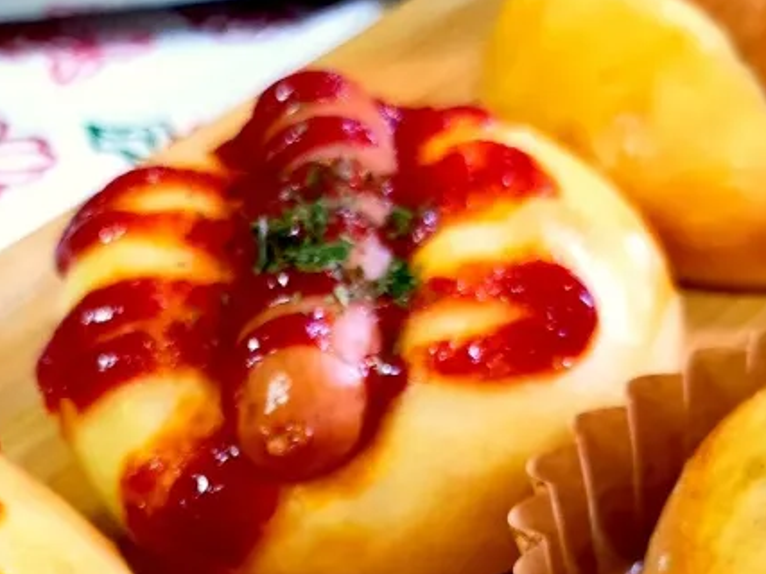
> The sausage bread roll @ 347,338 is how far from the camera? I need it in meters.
It's 0.274 m away.
